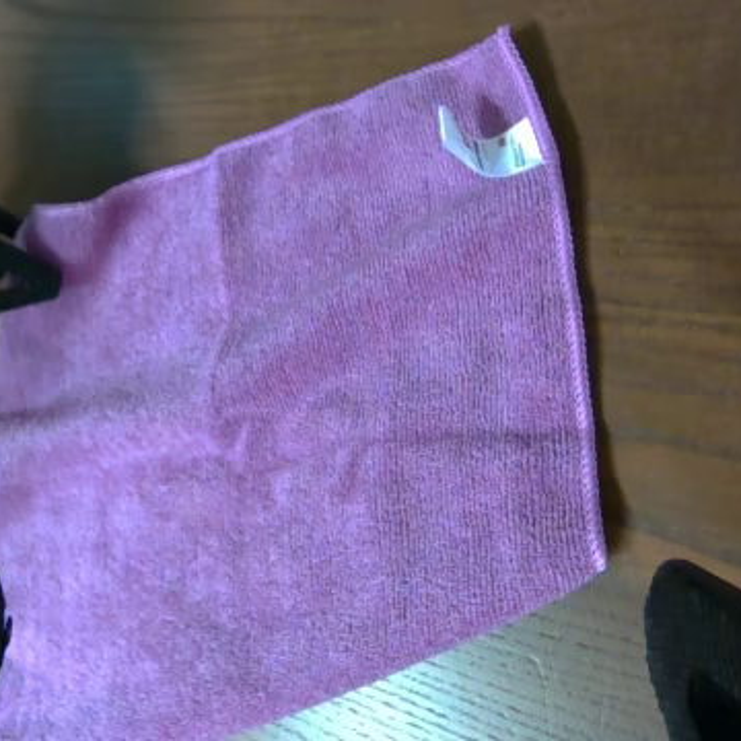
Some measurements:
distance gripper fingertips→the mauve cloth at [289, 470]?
16.4 centimeters
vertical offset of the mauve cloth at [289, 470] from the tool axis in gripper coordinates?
Down: 7.2 centimeters
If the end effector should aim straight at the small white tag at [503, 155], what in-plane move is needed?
Right: 6.3 centimeters, then up: 4.2 centimeters
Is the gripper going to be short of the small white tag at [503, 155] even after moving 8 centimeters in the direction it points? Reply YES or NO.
YES
